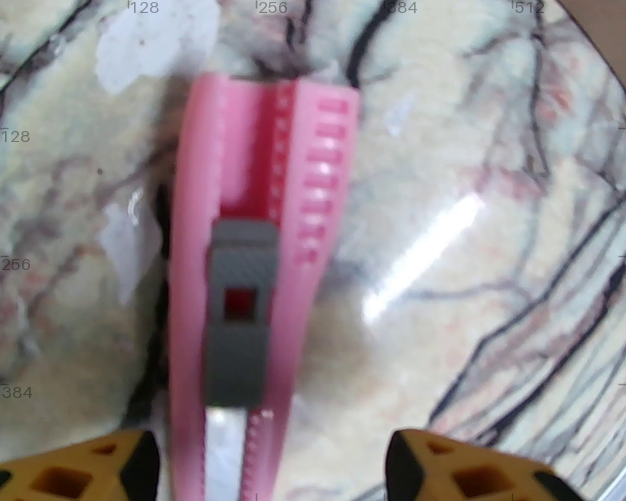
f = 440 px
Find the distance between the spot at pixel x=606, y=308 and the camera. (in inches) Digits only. 5.5
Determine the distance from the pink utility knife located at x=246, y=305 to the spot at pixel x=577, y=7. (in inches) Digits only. 5.1
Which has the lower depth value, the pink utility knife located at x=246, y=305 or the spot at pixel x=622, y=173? pink utility knife located at x=246, y=305
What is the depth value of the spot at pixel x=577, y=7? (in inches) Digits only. 3.9
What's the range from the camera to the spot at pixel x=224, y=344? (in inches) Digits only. 3.3
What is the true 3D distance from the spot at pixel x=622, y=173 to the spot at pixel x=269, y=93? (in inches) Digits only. 5.2
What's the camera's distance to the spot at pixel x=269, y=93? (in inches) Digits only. 3.2
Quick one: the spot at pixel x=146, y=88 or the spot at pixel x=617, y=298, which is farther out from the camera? spot at pixel x=617, y=298
